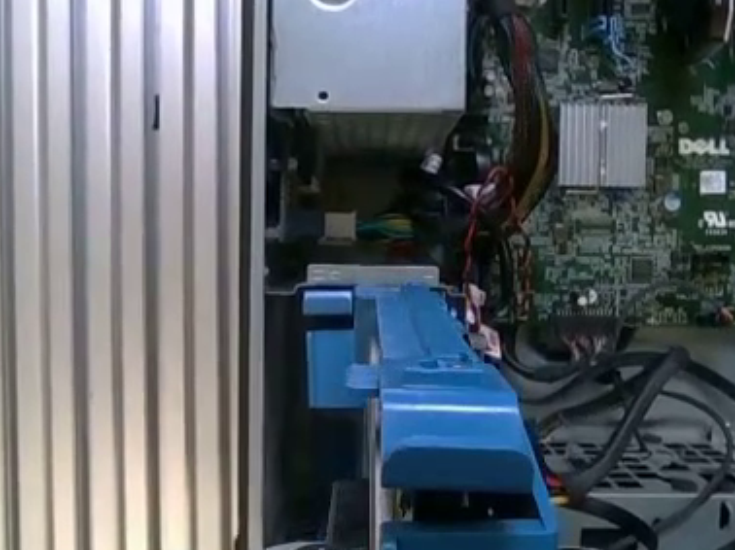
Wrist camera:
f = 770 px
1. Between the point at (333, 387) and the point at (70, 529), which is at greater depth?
The point at (70, 529).
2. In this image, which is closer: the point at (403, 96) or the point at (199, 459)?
The point at (403, 96).
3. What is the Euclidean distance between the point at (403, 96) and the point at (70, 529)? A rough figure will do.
31 centimeters.
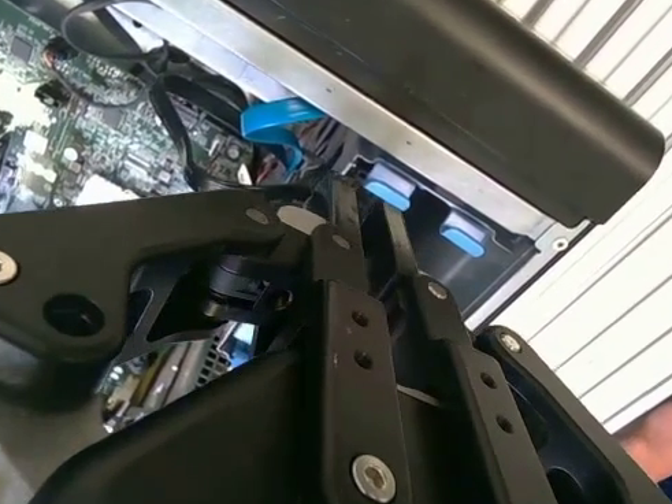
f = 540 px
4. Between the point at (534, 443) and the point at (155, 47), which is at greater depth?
The point at (155, 47).
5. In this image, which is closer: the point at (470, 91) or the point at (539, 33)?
The point at (470, 91).
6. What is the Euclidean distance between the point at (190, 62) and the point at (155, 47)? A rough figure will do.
2 centimeters.
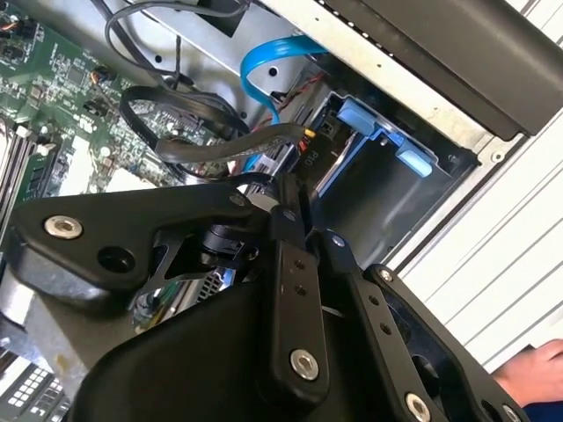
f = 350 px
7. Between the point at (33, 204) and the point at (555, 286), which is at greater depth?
The point at (555, 286).
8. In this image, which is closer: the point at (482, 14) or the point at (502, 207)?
The point at (482, 14).
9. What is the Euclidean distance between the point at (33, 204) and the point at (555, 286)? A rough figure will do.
44 centimeters.
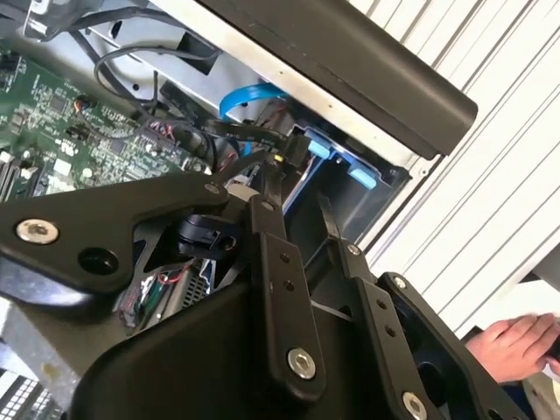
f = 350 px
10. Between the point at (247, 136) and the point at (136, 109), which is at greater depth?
The point at (136, 109).
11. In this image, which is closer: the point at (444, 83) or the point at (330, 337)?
The point at (330, 337).
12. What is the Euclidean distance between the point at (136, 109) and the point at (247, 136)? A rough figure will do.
21 centimeters.
